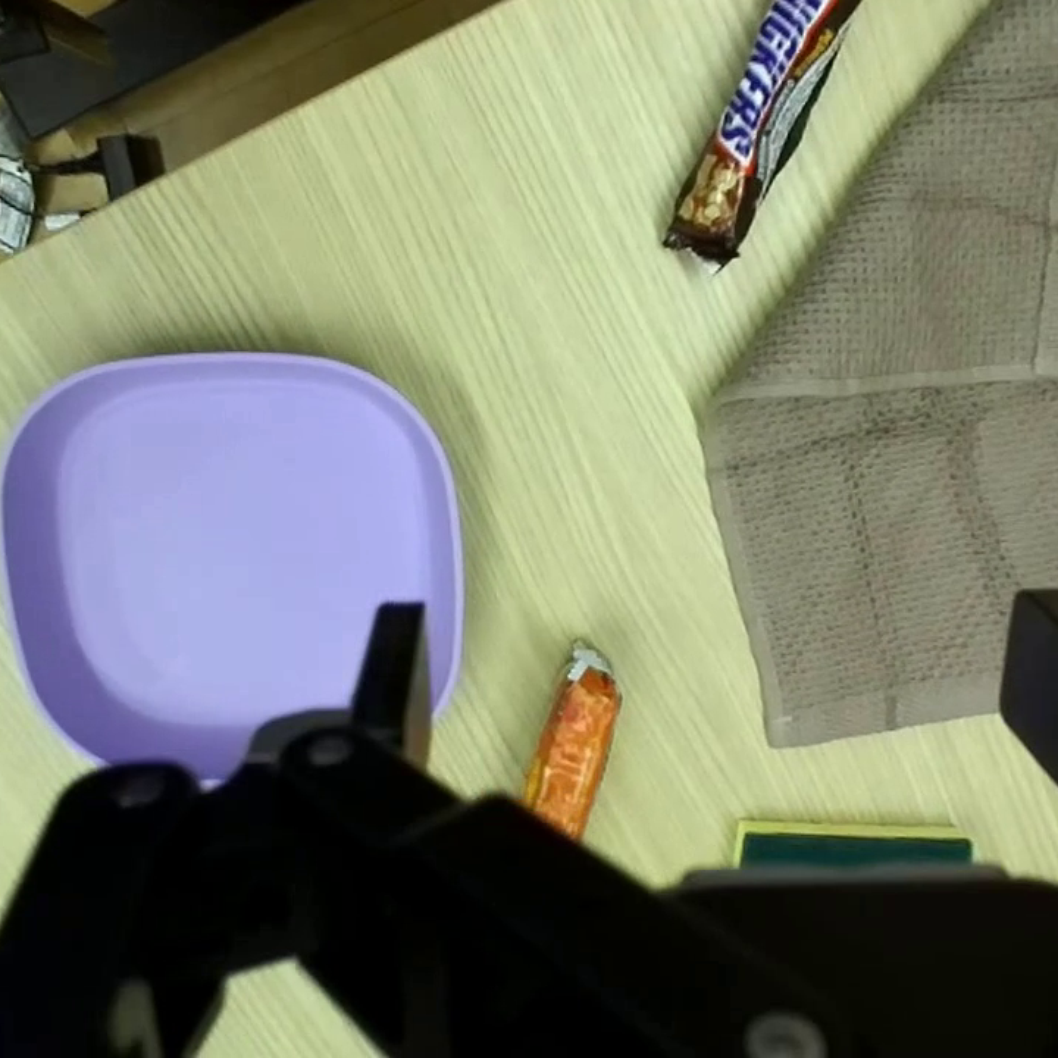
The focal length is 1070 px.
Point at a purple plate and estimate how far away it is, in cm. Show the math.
Position in the image: (229, 482)
Edge pixels: (6, 586), (459, 543)
Apparent size = √((459 − 6)² + (586 − 543)²) = 455 px
Physical size ≈ 18.3 cm
Distance from the camera = focal length × physical size ÷ apparent size = 1070 × 18.3 ÷ 455 = 43.0 cm
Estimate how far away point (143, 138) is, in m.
1.082
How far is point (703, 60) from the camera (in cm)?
42.1
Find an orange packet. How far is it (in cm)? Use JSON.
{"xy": [575, 739], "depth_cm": 45.2}
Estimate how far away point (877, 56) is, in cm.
42.5
